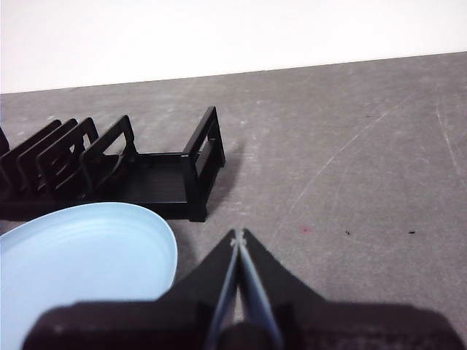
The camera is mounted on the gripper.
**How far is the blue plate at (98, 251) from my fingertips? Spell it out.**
twenty-four centimetres

